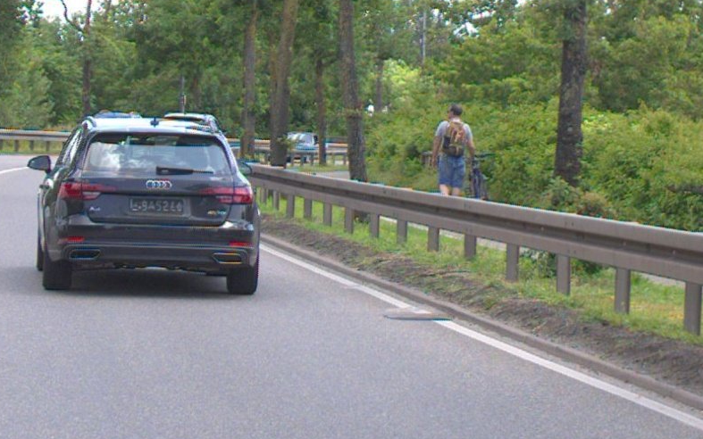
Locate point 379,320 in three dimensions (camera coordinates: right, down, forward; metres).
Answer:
(0.20, 0.72, 21.99)

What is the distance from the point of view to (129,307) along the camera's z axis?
22868mm

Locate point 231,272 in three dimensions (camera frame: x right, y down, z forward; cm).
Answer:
(-96, 42, 2456)

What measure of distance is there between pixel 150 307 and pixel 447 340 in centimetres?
333

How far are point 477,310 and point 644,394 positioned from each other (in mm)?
6534

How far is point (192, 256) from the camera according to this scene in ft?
78.1

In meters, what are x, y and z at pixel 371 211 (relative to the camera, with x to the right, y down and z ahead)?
(0.23, -0.09, 35.40)

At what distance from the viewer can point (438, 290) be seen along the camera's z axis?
25554 mm

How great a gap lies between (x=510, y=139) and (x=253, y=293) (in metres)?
27.0

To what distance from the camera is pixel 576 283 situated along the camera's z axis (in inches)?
974

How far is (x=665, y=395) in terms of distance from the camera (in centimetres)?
1672

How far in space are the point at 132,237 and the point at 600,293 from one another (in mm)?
3628

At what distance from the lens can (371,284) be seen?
26.8 meters

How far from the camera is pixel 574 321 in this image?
818 inches

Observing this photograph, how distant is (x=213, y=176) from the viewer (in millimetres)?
23850

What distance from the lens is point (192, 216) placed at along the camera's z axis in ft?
78.2
